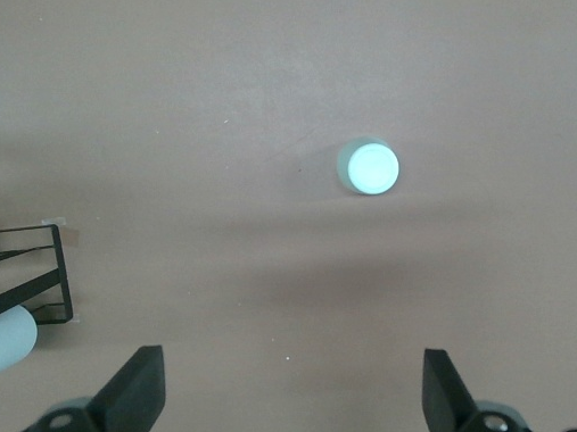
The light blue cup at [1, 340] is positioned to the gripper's left.
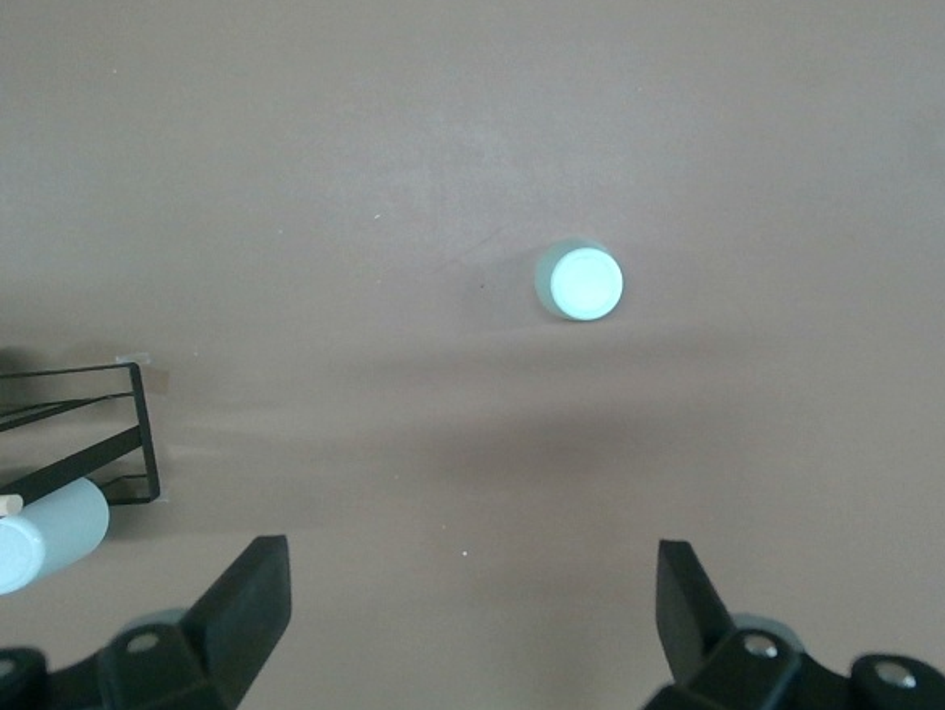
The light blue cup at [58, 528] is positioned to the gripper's left.
